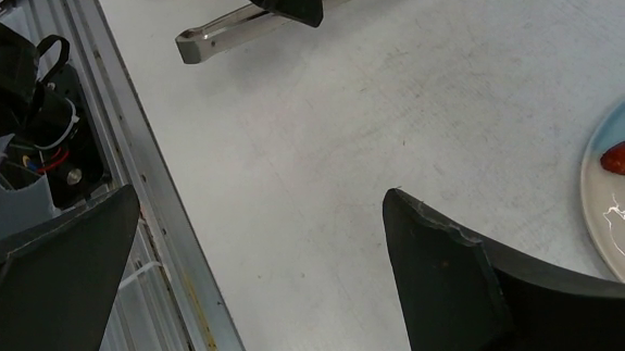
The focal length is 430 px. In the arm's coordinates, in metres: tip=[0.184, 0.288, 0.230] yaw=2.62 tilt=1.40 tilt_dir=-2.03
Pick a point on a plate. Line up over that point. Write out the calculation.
Plate: at (601, 182)
Where the gripper would land: (357, 298)
Error right in the picture: about 0.181 m
Error up in the picture: about 0.070 m
Picture right, in the arm's axes = (cos(yaw), sin(yaw)) = (cos(2.62), sin(2.62)) = (-0.867, 0.498)
Picture up, in the arm's axes = (-sin(yaw), cos(yaw)) = (-0.498, -0.867)
Move = error right * picture right + error up * picture up = 0.181 * (-0.867, 0.498) + 0.070 * (-0.498, -0.867) = (-0.192, 0.029) m
Goal = tip + move = (0.184, 0.288) + (-0.192, 0.029) = (-0.008, 0.317) m
Distance to move = sqrt((-0.192)^2 + 0.029^2) = 0.194 m
Already lined up (within 0.02 m)? 0.194 >= 0.02, so no
